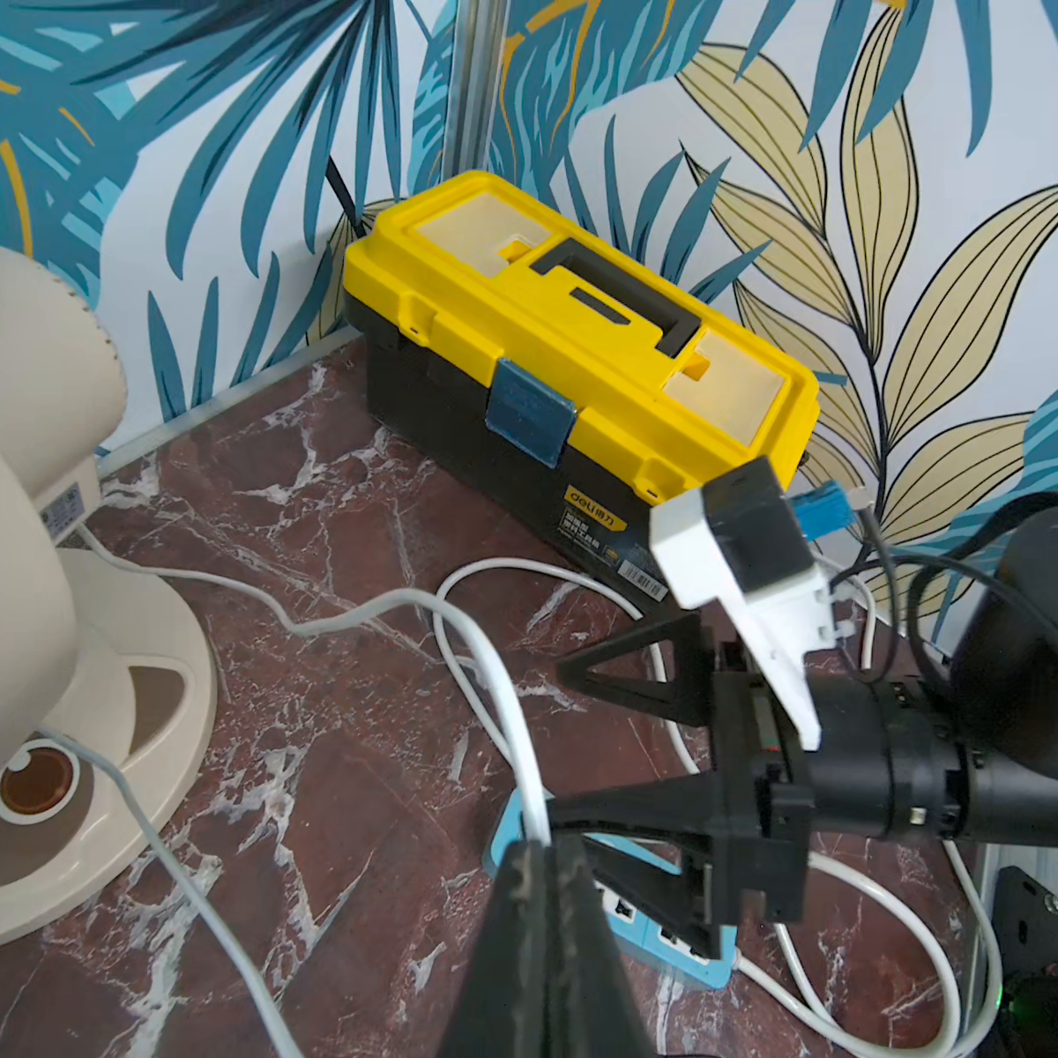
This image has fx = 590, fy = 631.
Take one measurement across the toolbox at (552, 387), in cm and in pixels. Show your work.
Real span: about 21.8 cm
Edge pixels: (480, 490), (640, 265)
Span in pixels = sqrt((640 - 480)^2 + (490 - 265)^2) = 276 px
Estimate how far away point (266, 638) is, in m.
0.42
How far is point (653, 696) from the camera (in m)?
0.30
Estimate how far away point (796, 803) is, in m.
0.19
